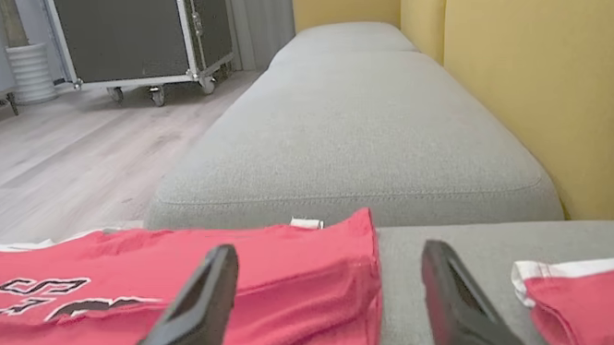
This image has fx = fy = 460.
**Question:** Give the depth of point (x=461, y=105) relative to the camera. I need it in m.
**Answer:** 0.832

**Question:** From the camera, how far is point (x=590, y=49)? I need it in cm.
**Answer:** 54.7

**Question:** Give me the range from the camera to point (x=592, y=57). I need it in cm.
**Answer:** 54.1

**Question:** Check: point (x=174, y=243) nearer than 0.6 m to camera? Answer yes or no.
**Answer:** yes

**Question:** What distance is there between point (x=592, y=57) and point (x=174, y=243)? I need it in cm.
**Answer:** 51.8

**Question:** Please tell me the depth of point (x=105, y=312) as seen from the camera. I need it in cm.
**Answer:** 28.1

